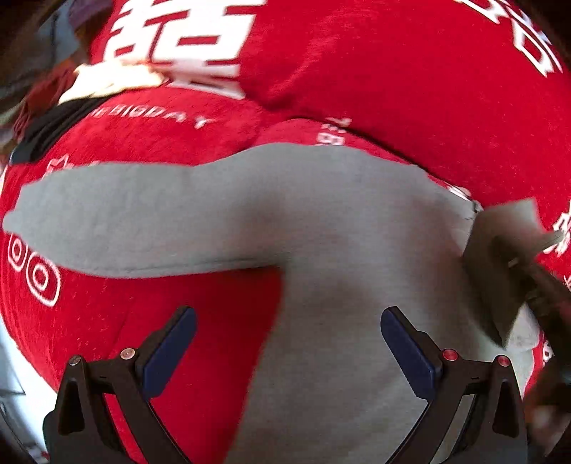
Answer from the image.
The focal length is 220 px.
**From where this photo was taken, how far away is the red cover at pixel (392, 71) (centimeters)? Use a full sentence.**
Relative to the camera, the red cover at pixel (392, 71) sits at a depth of 18.6 cm.

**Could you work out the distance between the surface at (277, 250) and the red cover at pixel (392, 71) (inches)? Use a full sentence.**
The vector from the surface at (277, 250) to the red cover at pixel (392, 71) has a length of 10.1 in.

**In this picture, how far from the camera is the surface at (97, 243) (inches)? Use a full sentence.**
The estimated depth of the surface at (97, 243) from the camera is 4.8 in.

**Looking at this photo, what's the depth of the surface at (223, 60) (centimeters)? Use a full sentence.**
Looking through the camera, the surface at (223, 60) is about 23.6 cm away.

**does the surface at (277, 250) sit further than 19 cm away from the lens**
No

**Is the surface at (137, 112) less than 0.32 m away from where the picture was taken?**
Yes

